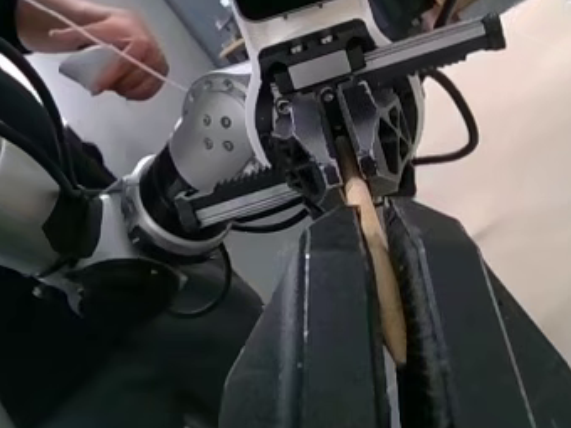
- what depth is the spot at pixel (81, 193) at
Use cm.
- 38.2 cm
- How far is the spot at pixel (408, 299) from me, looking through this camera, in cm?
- 7.6 cm
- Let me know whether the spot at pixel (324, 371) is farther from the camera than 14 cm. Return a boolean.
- false
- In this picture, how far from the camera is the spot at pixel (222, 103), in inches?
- 12.5 in
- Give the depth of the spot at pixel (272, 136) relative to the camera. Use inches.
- 8.2 in
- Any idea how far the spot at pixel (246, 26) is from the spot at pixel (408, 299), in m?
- 0.160 m
